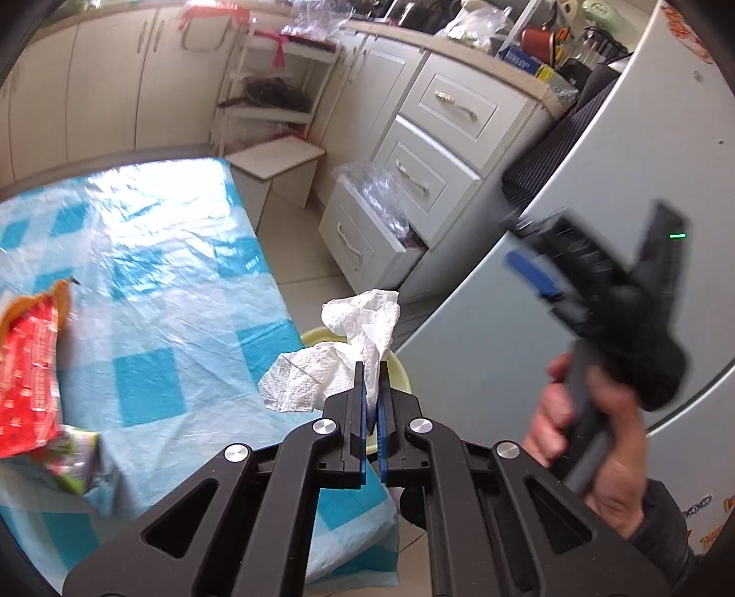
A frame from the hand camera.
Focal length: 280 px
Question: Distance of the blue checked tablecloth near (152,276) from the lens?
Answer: 21.0 cm.

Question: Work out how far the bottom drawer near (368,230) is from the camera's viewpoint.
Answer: 70.5 cm.

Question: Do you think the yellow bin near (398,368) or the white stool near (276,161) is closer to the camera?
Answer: The yellow bin.

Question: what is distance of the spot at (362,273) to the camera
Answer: 75.5 cm.

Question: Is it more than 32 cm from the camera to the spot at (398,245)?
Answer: Yes.

